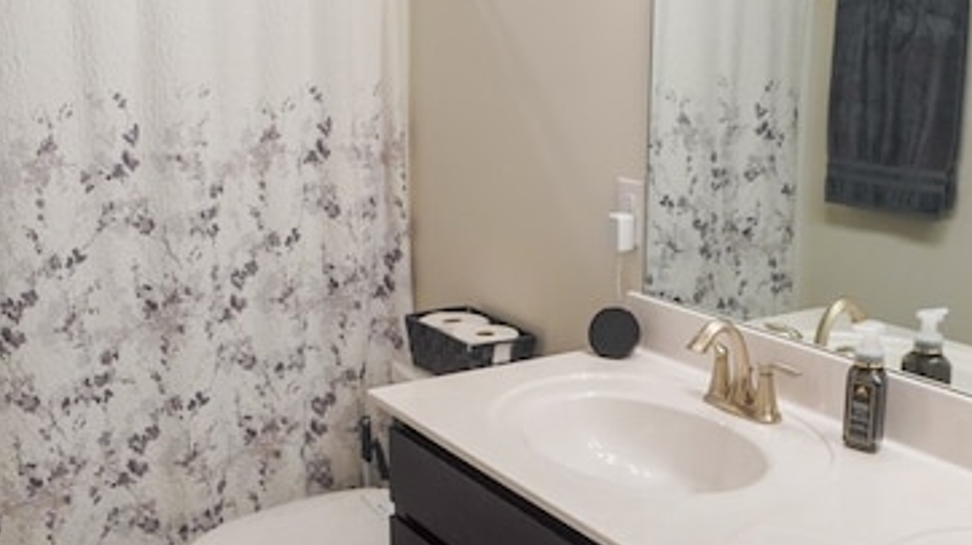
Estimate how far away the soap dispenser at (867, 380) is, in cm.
156.4
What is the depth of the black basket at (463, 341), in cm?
233.4
